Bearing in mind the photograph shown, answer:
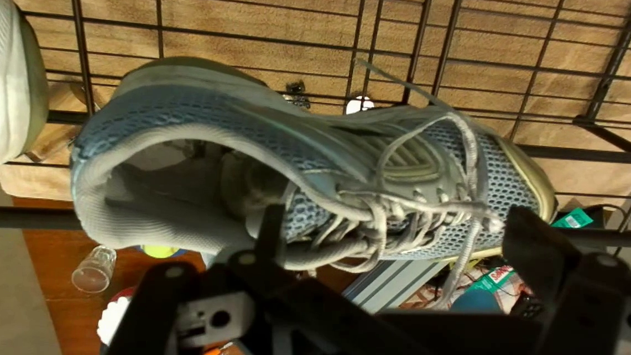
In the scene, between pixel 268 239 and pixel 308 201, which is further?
pixel 308 201

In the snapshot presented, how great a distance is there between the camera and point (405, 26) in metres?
0.534

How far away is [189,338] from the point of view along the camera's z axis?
0.108m

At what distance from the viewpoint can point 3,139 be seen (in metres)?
0.209

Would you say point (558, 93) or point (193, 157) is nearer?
point (193, 157)

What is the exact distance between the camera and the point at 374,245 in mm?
193

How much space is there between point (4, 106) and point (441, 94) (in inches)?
20.46

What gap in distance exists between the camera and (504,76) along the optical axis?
1.908ft

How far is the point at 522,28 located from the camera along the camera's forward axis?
551 mm

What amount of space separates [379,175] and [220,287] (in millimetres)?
88

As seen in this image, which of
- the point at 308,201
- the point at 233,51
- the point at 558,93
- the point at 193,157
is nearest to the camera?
the point at 308,201

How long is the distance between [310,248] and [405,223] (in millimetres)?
55

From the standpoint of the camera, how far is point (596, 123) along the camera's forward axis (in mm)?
622

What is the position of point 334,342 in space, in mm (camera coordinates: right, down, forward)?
(4, 32, 79)

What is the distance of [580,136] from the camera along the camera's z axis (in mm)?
638

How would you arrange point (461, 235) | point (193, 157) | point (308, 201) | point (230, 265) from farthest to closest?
point (461, 235), point (193, 157), point (308, 201), point (230, 265)

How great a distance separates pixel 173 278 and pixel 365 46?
1.620ft

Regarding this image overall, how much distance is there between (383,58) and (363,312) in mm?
511

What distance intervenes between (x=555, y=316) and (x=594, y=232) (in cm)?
28.9

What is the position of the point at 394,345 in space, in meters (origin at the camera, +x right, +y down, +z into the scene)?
(0.014, 0.031, 0.075)

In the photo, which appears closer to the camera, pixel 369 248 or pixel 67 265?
pixel 369 248

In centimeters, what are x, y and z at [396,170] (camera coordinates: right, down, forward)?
(3.7, -0.3, 18.6)

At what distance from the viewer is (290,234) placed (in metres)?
0.171
